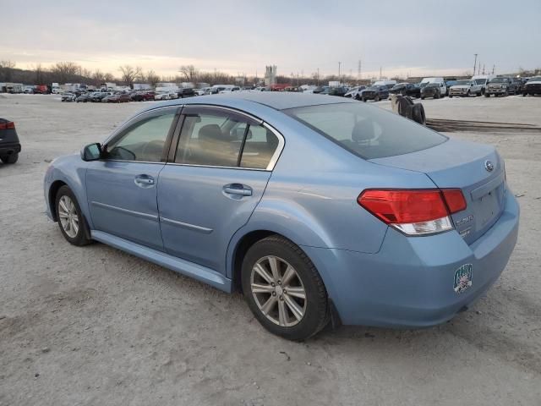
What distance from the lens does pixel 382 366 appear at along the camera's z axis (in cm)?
268

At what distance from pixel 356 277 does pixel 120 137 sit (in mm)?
2589

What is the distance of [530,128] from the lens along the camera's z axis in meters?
15.4

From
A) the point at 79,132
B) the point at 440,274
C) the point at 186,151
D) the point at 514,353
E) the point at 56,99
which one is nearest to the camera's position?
the point at 440,274

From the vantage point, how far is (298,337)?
9.34ft

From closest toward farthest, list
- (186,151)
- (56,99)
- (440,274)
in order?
(440,274), (186,151), (56,99)

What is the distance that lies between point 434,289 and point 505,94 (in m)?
49.5

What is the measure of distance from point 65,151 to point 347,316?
11538 millimetres

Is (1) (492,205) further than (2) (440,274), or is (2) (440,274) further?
(1) (492,205)

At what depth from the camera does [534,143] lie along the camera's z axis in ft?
39.0

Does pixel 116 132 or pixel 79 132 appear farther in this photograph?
pixel 79 132

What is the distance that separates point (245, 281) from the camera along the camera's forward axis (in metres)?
3.06

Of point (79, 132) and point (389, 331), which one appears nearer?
point (389, 331)

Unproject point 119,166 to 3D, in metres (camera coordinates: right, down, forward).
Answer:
(-1.31, -0.32, 3.92)

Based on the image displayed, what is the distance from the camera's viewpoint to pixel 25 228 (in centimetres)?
544

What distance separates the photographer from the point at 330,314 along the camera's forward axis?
2.66 m

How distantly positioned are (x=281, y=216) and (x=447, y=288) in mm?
983

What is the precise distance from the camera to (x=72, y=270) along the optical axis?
13.7 ft

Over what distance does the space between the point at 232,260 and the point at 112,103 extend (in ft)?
185

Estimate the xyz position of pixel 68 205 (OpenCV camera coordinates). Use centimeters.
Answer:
(-210, 3, 468)

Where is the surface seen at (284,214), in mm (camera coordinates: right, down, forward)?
(82, 67, 2654)

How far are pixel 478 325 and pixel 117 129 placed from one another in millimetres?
3348

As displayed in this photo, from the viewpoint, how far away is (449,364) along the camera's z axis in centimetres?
269
